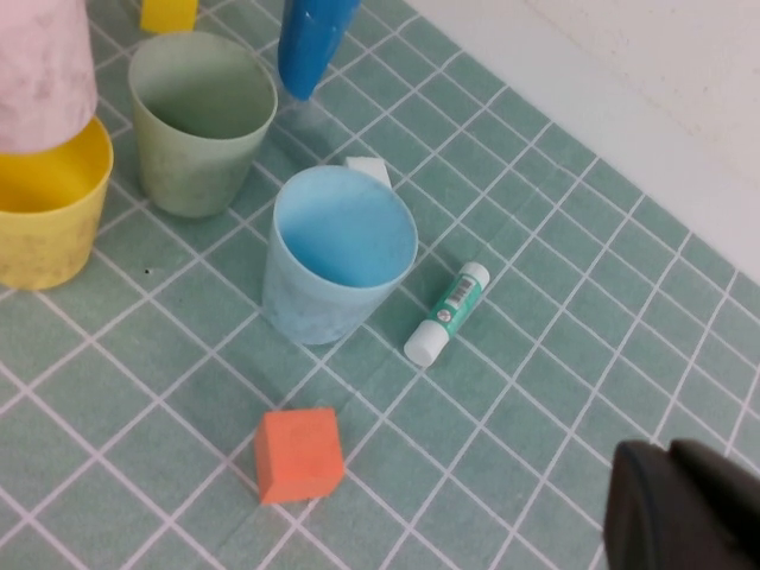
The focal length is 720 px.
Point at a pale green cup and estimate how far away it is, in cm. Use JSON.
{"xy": [204, 95], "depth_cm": 42.8}
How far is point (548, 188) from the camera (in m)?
0.56
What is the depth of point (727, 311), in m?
0.56
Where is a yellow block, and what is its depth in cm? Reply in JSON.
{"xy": [164, 23], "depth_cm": 49.9}
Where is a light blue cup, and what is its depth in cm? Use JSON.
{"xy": [344, 232], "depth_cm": 41.3}
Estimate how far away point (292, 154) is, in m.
0.49
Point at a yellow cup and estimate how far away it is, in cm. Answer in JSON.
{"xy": [51, 189], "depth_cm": 39.1}
